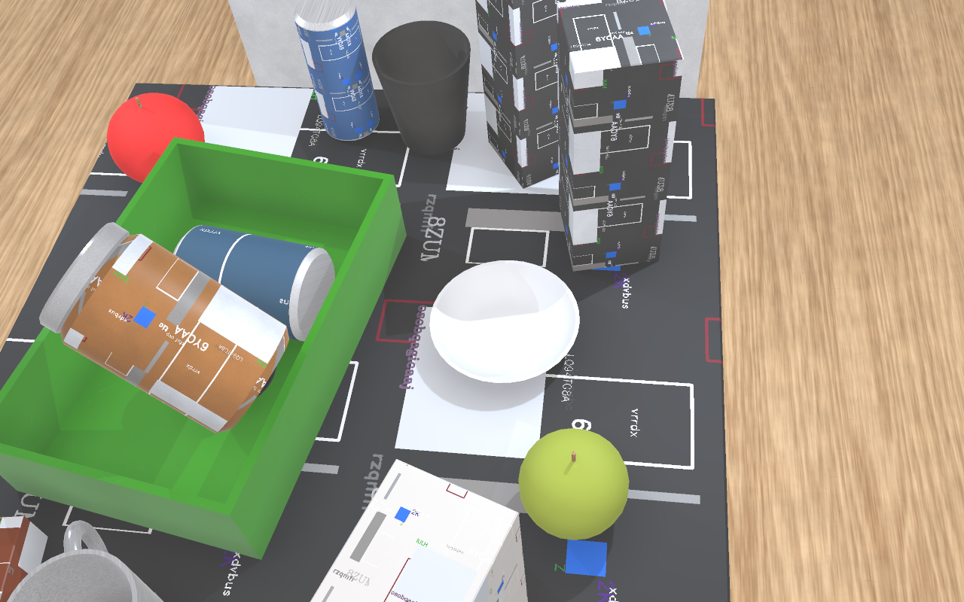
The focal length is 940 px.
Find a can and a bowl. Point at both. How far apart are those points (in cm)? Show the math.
Can: pixel (337, 67), depth ≈ 81.2 cm
Bowl: pixel (504, 321), depth ≈ 74.5 cm
Offset in the image plane ≈ 26.1 cm
Depth offset = 81.2 − 74.5 = 6.7 cm
Distance = √(offset in the image plane² + depth offset²) = √(26.1² + 6.7²) = 26.9 cm
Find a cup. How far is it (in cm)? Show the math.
Location: (428, 103)
Edges: (415, 151), (423, 21)
Span in pixels = √((423 − 415)² + (151 − 21)²) = 130 px
Actual span ≈ 11.6 cm
Distance = focal length × actual span / span in pixels = 940 × 11.6 / 130 = 83.9 cm
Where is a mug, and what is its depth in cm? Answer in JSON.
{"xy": [83, 574], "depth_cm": 58.5}
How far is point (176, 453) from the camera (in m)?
0.698
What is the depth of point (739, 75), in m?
2.025
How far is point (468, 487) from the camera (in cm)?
66.7
